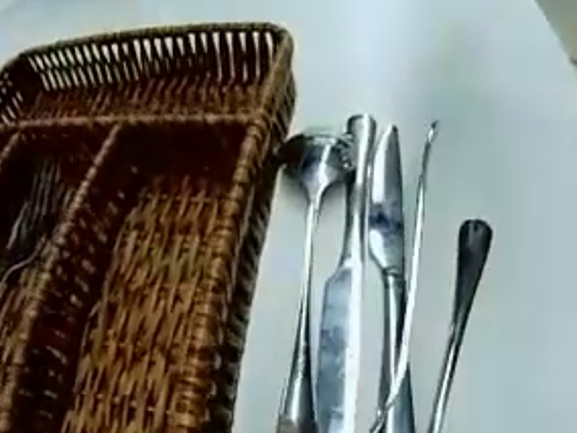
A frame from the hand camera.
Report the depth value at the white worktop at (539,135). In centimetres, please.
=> About 26.8 centimetres.
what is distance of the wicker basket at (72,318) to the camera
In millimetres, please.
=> About 187 millimetres from the camera.
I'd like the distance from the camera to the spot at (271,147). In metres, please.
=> Maybe 0.235 metres.
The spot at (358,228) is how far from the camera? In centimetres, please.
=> Close to 22.7 centimetres.
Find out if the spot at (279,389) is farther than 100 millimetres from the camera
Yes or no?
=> yes
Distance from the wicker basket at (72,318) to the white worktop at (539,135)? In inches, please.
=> roughly 12.5 inches
